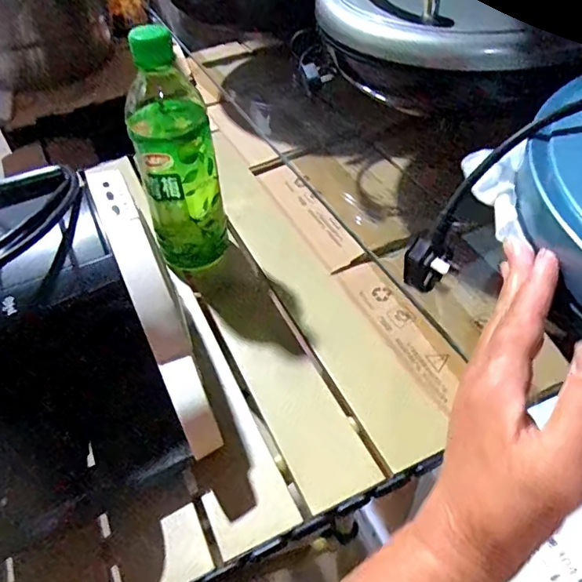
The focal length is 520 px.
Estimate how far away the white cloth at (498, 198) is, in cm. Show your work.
Edge pixels: (525, 140), (527, 244)
True size ≈ 6.6 cm
Apparent size = √((527 - 525)² + (244 - 140)²) = 104 px
Depth = focal length × true size / apparent size = 520 × 6.6 / 104 = 33.0 cm
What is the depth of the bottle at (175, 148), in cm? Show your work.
Edge pixels: (141, 26), (207, 269)
True size ≈ 21.1 cm
Apparent size = √((207 - 141)² + (269 - 26)²) = 252 px
Depth = focal length × true size / apparent size = 520 × 21.1 / 252 = 43.5 cm
